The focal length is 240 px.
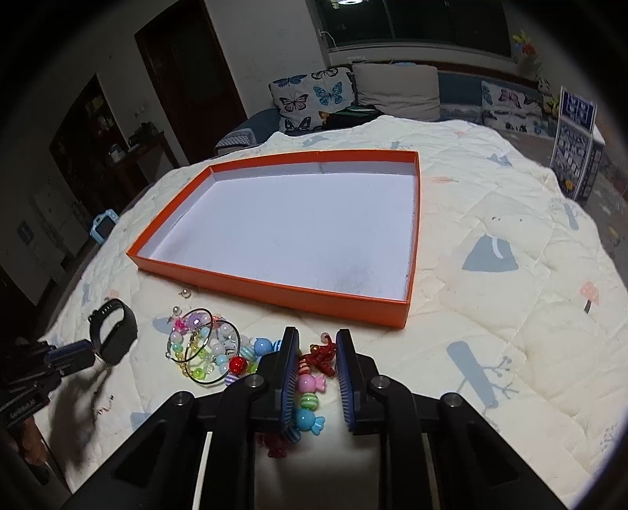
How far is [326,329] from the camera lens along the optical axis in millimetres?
148

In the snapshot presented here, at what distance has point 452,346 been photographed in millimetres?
115

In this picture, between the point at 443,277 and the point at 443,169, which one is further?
the point at 443,169

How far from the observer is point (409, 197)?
0.215m

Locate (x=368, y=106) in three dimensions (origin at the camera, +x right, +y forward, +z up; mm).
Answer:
(366, 1360, 1142)

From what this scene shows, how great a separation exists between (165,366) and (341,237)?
6.99 inches

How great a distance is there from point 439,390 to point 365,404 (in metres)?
0.060

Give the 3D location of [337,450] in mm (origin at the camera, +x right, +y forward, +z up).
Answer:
(11, 96, -89)

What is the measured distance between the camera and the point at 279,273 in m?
0.187

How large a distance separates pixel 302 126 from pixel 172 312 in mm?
1684

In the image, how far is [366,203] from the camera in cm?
22.0

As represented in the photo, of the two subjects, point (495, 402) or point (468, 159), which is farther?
point (468, 159)

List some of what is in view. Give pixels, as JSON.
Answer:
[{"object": "candy-bead bracelet", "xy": [308, 392]}, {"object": "blue patterned box", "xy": [575, 156]}]

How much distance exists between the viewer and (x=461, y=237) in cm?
16.4

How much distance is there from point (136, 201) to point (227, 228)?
0.496 metres

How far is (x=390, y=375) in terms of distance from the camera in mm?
117

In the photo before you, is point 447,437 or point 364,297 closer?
point 447,437

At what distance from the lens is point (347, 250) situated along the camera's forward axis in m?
0.187
